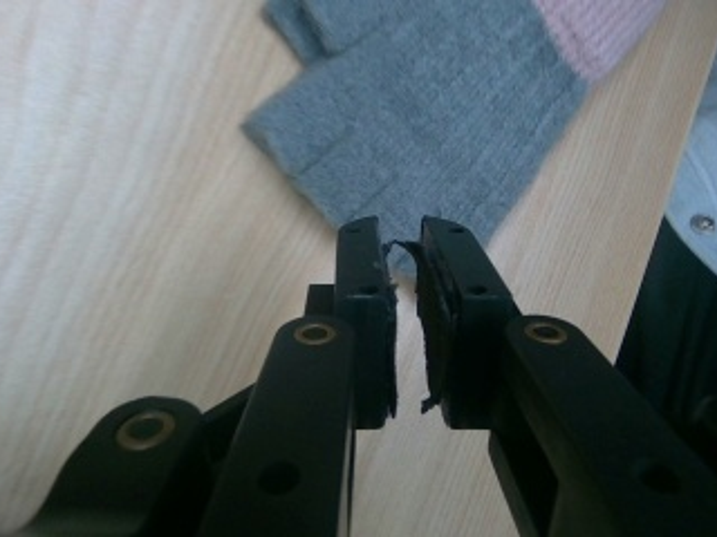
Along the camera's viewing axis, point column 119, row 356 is 156 mm out.
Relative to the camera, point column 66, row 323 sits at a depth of 153 mm.
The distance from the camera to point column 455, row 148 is 185 mm.
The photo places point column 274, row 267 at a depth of 168 mm.
